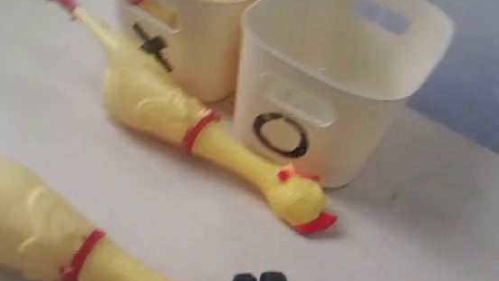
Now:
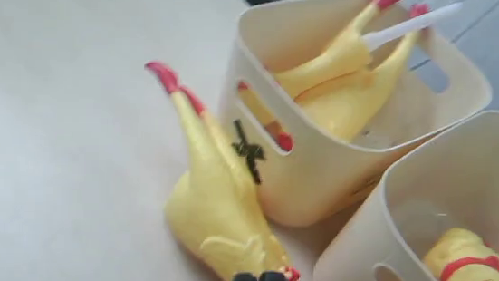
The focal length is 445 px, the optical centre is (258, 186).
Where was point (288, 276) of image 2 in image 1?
[207, 113]
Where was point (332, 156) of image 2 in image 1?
[210, 15]
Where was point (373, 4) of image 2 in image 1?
out of view
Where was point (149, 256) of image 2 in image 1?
[101, 142]
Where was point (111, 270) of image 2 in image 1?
[74, 157]
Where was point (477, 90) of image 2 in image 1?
out of view
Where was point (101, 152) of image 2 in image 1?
[35, 85]
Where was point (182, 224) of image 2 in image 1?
[116, 103]
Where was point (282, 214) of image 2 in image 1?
[196, 90]
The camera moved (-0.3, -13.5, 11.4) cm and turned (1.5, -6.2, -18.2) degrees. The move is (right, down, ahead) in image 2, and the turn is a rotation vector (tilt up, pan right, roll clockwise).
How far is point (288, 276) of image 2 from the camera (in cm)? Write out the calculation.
Same point in image 1: (207, 113)
Lens distortion: small
With the camera's turn undone = (207, 113) rotated by (-1.5, 6.2, 18.2) degrees = (278, 120)
Shift in y = 120 - 276 = -156 px
Pixels from centre = 120 - 186 = -66 px
Depth = (focal length * move down - pixels from centre * move ahead) / shift = (445 * (-13.5) - (-66) * 11.4) / (-156) = (-6007.5 - (-752.4)) / (-156) = -5255.1 / (-156) = 33.7 cm
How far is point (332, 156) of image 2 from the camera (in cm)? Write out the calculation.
Same point in image 1: (210, 15)
Lens distortion: small
With the camera's turn undone = (210, 15) rotated by (-1.5, 6.2, 18.2) degrees = (311, 29)
Shift in y = 29 - 156 = -127 px
Pixels from centre = 29 - 186 = -157 px
Depth = (focal length * move down - pixels from centre * move ahead) / shift = (445 * (-13.5) - (-157) * 11.4) / (-127) = (-6007.5 - (-1789.8)) / (-127) = -4217.7 / (-127) = 33.2 cm
